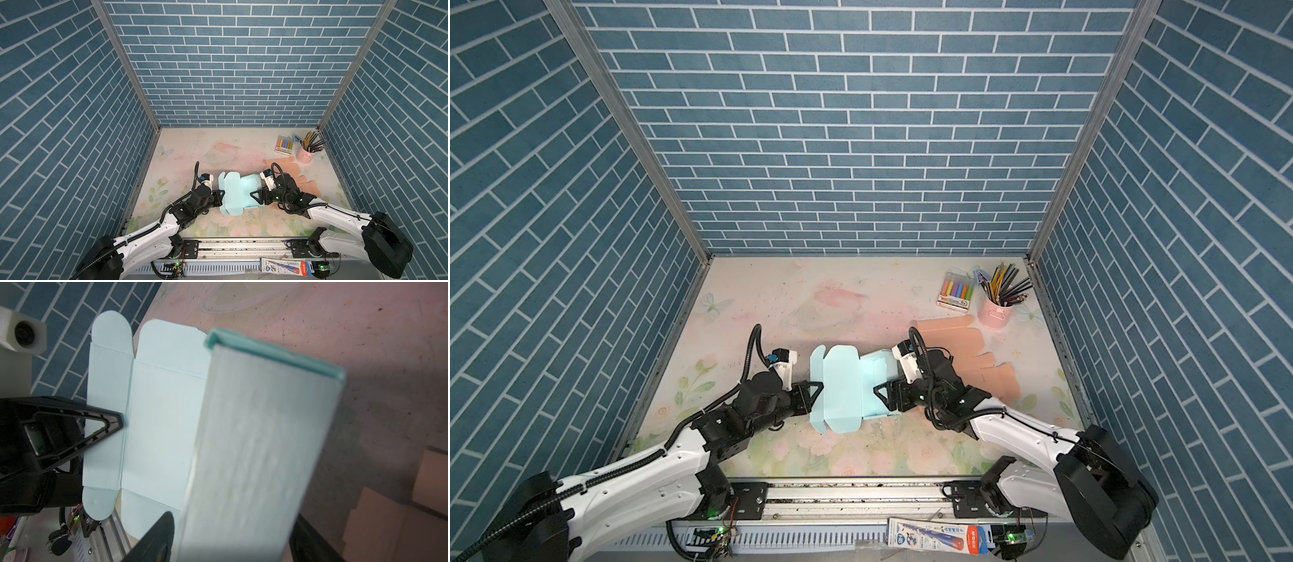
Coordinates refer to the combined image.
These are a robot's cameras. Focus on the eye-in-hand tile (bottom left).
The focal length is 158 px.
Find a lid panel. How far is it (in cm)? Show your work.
Location: (165, 417)
Edge pixels: (147, 497), (171, 370)
Size in pixels = √((171 - 147)² + (497 - 370)²) = 129 px
Actual size ≈ 13.7 cm
Depth = focal length · actual size / size in pixels = 158 · 13.7 / 129 = 16.8 cm
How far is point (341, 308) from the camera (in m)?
0.184
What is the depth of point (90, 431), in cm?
16.5
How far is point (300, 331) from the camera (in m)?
0.202
